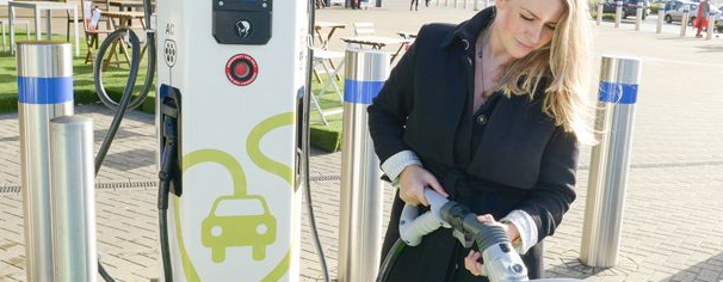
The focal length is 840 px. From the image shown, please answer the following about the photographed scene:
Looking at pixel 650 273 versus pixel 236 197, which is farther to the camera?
pixel 650 273

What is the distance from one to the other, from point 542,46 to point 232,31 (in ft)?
4.33

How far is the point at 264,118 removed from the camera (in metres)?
3.35

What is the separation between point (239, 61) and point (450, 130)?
3.82ft

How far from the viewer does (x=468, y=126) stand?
239cm

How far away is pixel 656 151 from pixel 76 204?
794cm

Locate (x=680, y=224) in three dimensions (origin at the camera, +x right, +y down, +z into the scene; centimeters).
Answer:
(240, 62, 621)

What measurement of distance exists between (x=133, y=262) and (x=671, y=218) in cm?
396

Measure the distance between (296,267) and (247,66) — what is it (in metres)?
0.95

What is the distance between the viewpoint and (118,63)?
42.1ft

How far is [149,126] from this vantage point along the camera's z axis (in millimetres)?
9333

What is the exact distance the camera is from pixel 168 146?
3.35 metres

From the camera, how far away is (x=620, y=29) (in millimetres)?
34320

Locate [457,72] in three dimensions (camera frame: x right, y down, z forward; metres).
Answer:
(0.28, -0.20, 2.40)

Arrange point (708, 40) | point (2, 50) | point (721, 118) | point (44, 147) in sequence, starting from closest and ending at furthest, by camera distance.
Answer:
point (44, 147) < point (721, 118) < point (2, 50) < point (708, 40)

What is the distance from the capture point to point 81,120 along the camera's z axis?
2.16 meters

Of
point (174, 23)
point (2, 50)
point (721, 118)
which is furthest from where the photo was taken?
point (2, 50)

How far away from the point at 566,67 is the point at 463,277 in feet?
2.24

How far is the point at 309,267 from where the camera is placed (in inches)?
197

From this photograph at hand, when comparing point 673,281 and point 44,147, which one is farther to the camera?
point 673,281

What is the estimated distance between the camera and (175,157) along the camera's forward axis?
335 centimetres

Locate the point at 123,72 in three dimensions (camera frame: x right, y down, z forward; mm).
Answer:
(-3466, -1002, 12530)
